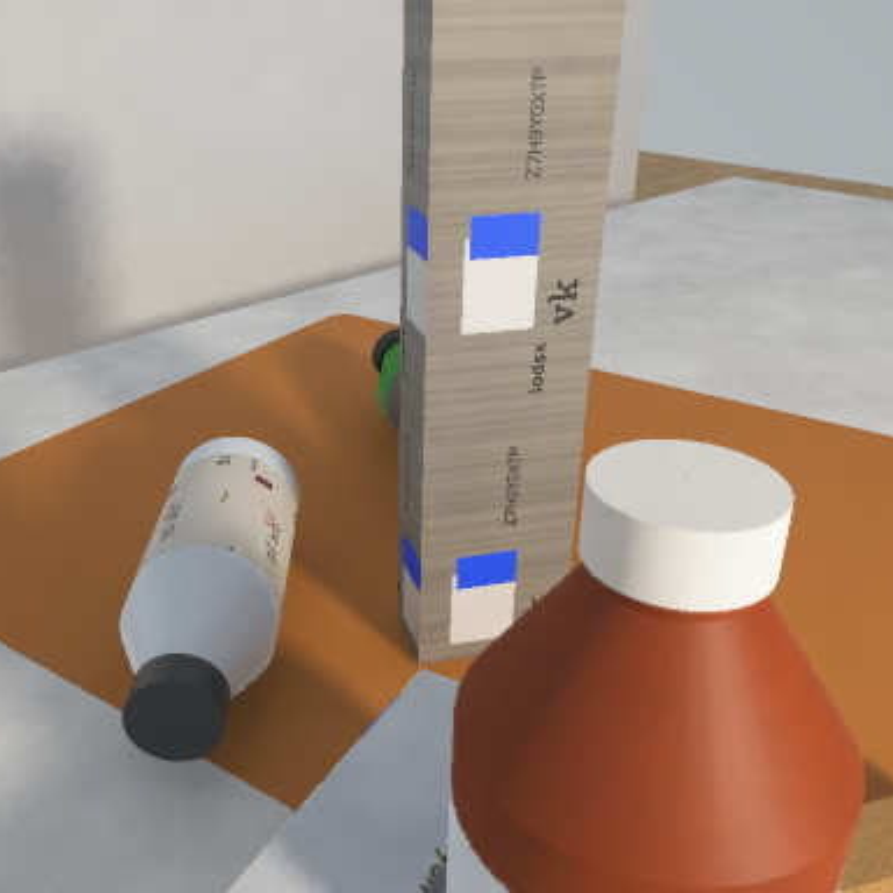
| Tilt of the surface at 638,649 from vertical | 34° |
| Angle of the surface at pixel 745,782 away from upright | 34° |
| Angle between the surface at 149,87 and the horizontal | 90° |
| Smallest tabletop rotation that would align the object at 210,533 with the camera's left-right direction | 87° |
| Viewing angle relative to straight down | 64° |
